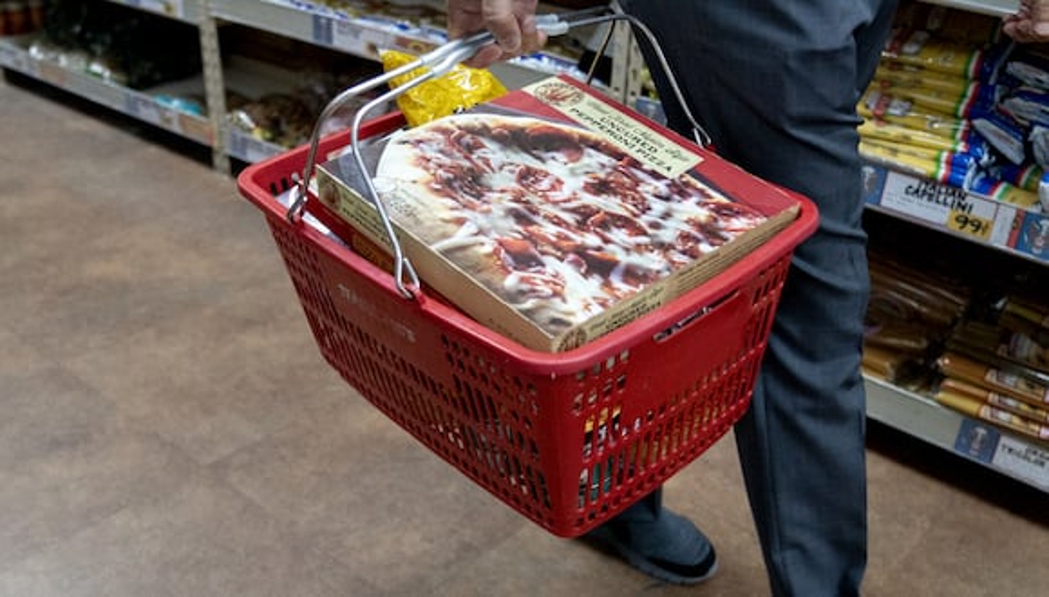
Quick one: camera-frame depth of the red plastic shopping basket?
1.22m
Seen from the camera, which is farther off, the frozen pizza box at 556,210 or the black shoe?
the black shoe
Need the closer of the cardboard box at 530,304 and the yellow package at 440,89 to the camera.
the cardboard box
